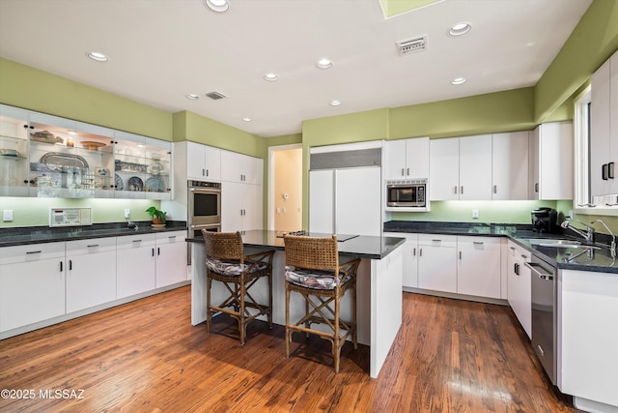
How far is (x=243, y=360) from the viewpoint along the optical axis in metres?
2.26

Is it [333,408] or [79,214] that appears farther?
[79,214]

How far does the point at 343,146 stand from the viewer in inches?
178

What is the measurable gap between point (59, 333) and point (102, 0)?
9.84 ft

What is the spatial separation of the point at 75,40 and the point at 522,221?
5510 mm

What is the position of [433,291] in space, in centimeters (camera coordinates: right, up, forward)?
(175, -120, 392)

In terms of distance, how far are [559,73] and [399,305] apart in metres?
2.68

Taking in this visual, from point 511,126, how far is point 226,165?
14.3 feet

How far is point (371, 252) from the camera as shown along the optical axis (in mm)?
1972

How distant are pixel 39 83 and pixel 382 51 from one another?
12.0 feet

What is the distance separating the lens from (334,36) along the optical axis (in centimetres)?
241

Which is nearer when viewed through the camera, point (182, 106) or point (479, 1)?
point (479, 1)

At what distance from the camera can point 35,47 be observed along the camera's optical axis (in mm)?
2584

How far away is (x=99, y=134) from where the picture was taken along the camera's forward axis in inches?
140

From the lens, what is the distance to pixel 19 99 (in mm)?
2891

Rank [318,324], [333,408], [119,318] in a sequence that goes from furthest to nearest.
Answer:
[119,318], [318,324], [333,408]

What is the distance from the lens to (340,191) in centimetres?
449

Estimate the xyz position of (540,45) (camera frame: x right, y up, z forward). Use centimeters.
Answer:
(212, 147, 256)

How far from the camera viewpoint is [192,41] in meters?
2.47

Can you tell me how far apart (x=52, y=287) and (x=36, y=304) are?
0.60 ft

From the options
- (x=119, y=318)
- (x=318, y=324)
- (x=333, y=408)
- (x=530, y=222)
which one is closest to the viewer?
(x=333, y=408)

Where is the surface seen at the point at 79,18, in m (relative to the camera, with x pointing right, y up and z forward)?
(-1.80, 1.47, 2.19)

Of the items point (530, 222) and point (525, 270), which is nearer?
point (525, 270)
